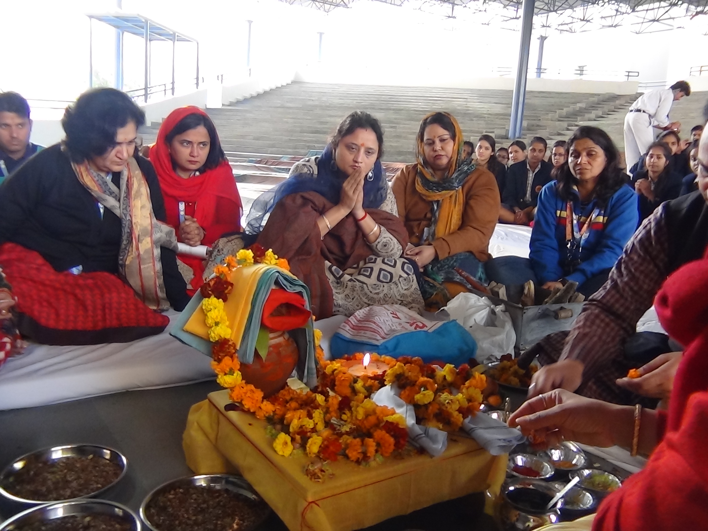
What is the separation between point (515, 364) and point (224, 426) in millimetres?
1225

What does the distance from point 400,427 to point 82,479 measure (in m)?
0.84

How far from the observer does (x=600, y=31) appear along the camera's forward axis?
20125 millimetres

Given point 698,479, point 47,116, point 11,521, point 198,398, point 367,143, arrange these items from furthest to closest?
point 47,116 → point 367,143 → point 198,398 → point 11,521 → point 698,479

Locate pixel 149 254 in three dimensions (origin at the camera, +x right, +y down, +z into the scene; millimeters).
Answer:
(-878, -45, 2729)

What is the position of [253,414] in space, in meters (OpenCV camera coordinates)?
(-0.26, 0.38, 1.63)

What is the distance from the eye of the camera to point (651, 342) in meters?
2.02

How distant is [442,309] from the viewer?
2914 mm

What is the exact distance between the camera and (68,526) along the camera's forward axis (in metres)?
1.43

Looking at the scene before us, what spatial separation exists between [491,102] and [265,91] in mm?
6037

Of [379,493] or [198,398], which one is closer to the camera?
[379,493]

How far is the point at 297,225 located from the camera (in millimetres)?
2811

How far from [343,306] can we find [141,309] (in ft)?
2.94

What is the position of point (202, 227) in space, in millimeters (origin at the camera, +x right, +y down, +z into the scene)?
(-746, -186, 3133)

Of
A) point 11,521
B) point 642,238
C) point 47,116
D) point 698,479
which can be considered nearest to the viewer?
point 698,479

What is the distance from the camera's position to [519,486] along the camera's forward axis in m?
1.51

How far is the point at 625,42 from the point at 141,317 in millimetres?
20932

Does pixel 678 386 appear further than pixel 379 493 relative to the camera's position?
No

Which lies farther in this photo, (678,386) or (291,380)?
(291,380)

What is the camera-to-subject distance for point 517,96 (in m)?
12.0

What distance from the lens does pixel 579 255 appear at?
3.16m

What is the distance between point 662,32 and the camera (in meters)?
19.1

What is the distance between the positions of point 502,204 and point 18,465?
4768 mm
